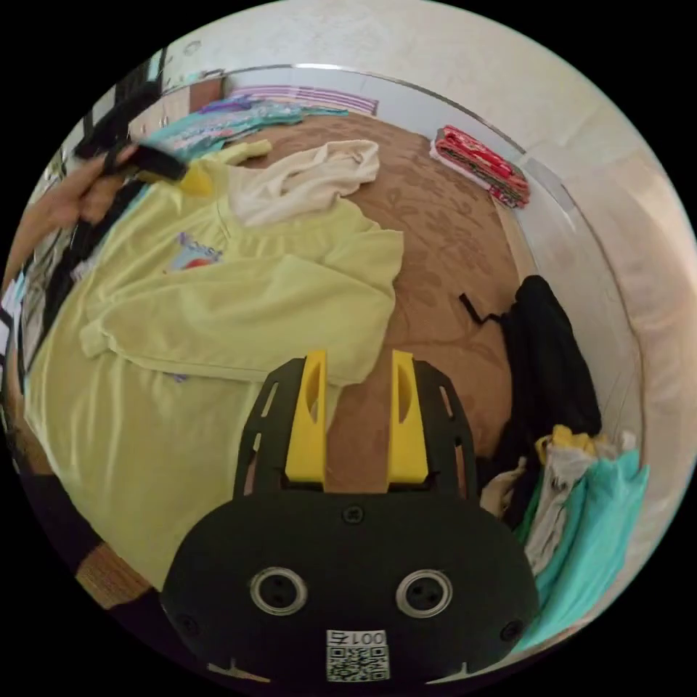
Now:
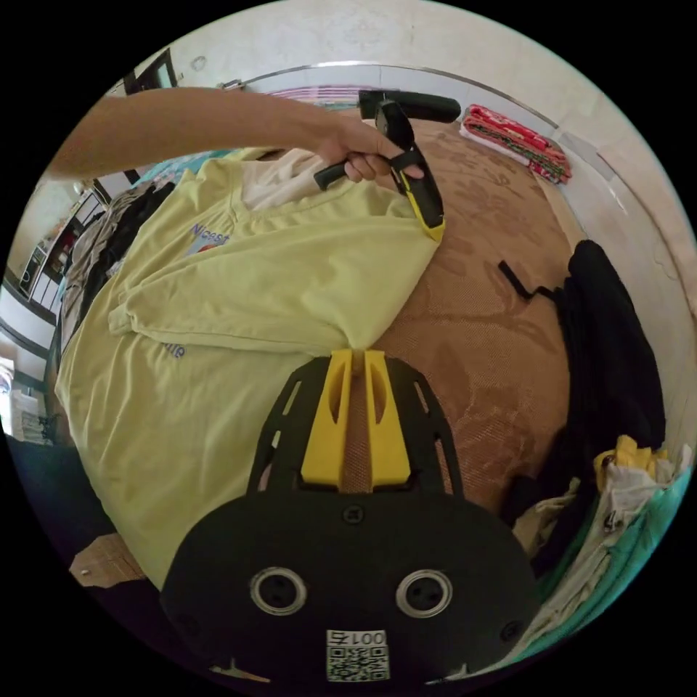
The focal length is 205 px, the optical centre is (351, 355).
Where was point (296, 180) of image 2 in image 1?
[289, 198]
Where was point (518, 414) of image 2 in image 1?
[475, 414]
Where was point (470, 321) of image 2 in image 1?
[438, 345]
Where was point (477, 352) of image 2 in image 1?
[444, 369]
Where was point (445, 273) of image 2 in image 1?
[419, 305]
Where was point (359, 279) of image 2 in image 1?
[358, 313]
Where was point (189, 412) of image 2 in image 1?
[203, 436]
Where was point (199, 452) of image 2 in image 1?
[221, 474]
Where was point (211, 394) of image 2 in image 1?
[228, 417]
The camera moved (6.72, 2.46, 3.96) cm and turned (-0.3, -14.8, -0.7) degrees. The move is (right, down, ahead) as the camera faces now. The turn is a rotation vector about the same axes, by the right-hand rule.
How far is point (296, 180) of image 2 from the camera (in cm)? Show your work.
Match in image 1: (289, 198)
Lens distortion: too large to triangulate
Estimated depth ~ 27.8 cm
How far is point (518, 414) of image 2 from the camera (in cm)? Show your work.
Match in image 1: (475, 414)
Lens distortion: too large to triangulate
Estimated depth ~ 18.1 cm
